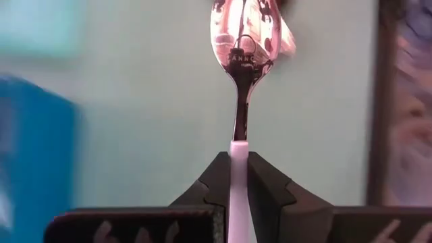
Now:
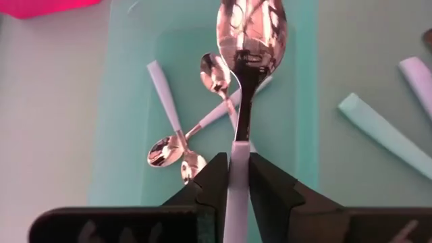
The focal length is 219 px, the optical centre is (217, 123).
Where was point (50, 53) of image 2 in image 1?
out of view
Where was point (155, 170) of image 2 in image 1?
out of view
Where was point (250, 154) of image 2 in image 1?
on the gripper
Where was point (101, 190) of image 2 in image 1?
out of view
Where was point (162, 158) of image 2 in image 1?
out of view
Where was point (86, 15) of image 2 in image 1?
out of view
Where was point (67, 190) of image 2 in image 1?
out of view
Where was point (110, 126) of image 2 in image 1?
out of view
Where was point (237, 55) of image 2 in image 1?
moved
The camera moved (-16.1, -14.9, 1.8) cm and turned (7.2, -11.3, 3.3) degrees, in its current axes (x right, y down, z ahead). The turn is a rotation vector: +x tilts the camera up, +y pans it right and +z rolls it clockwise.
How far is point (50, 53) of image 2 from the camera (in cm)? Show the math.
Match in image 1: out of view, so can't triangulate
Depth by eye ~ 31.4 cm
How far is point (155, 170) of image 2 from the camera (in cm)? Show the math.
Match in image 1: out of view, so can't triangulate
Depth by eye ~ 24.6 cm
